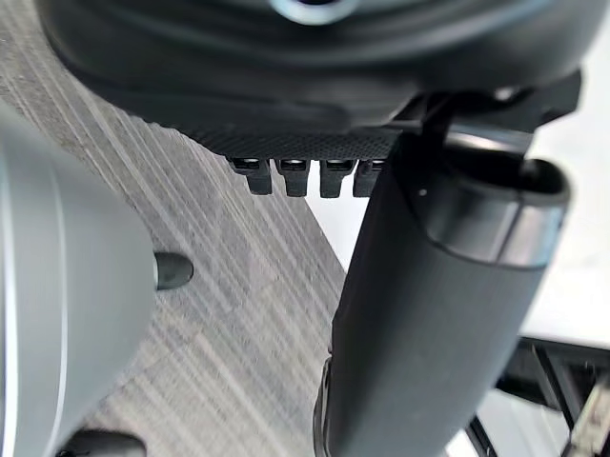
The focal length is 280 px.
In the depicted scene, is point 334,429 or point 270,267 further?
point 270,267

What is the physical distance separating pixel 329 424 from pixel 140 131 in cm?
61.6

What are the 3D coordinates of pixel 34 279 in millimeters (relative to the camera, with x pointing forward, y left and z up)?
(109, 110, -15)

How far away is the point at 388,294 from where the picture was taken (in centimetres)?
5.1

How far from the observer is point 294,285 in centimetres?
63.5

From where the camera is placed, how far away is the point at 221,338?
560mm

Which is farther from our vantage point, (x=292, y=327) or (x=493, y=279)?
(x=292, y=327)

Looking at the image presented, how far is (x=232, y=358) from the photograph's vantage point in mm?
566

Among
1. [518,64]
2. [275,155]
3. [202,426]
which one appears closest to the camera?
[518,64]

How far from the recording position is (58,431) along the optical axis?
12.6 centimetres

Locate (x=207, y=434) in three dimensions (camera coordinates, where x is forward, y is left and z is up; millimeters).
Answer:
(535, 210, -364)

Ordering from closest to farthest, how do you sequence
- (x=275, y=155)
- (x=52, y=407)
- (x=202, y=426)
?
(x=275, y=155), (x=52, y=407), (x=202, y=426)

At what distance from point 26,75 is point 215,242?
41.1 centimetres

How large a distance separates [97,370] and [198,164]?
1.595 ft

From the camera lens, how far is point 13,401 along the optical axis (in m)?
0.10

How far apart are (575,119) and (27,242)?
1.228 ft

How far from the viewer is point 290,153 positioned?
3.48 inches

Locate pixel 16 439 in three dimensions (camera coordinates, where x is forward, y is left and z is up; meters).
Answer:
(0.100, 0.112, -0.074)

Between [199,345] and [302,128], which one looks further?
[199,345]

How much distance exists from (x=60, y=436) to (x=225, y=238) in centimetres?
46.4

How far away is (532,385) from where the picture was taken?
1.411 ft

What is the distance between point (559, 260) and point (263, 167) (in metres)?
0.35

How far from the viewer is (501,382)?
1.574 feet
